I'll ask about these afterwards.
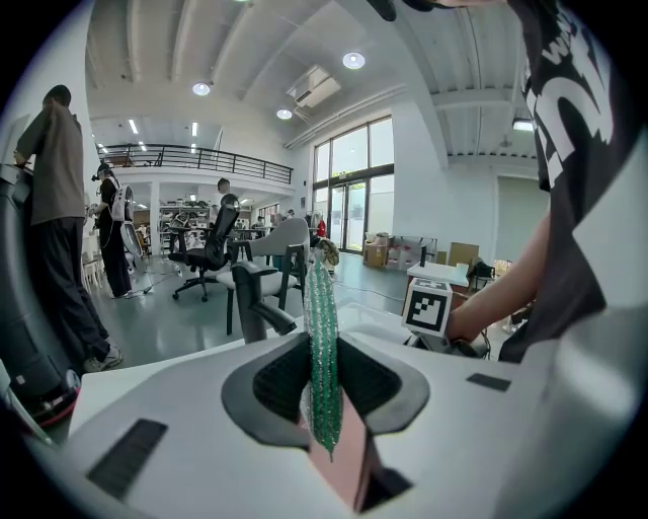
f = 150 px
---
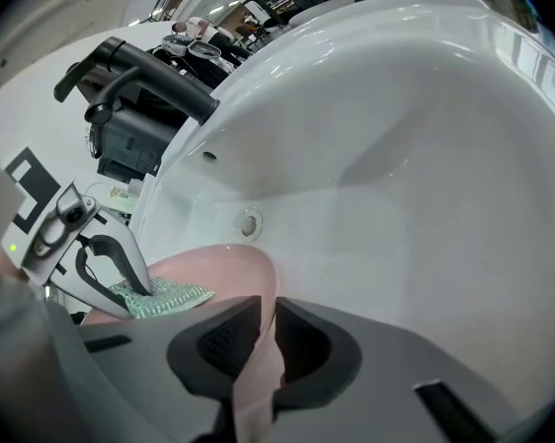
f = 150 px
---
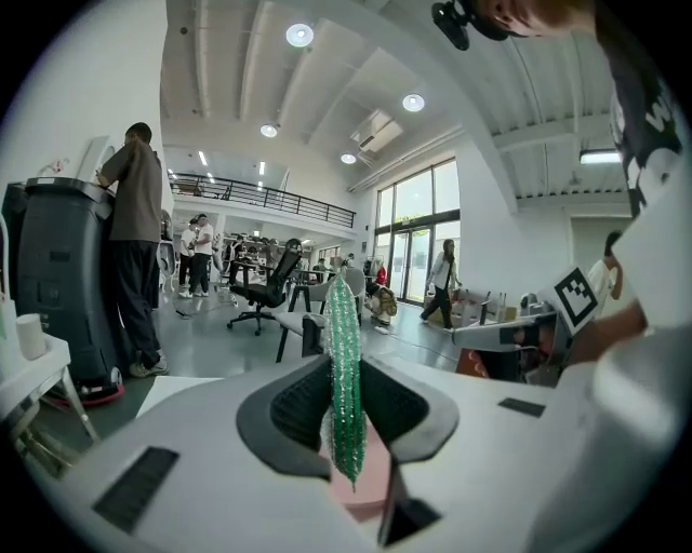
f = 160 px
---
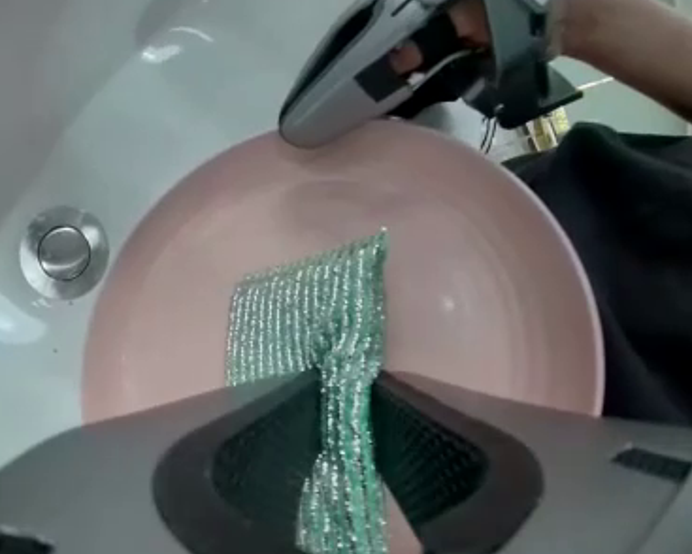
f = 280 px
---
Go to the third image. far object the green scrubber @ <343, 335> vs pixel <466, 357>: Pixel <466, 357>
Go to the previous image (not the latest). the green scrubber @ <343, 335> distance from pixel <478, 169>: 15 feet
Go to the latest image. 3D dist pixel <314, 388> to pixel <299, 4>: 1 foot
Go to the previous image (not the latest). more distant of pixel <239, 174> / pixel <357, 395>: Pixel <239, 174>
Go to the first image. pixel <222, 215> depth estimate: 4 feet
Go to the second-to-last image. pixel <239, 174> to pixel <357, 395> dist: 21 feet
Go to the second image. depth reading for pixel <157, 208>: 1 foot
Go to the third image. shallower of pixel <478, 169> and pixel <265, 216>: Pixel <478, 169>
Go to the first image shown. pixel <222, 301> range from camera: 4 feet
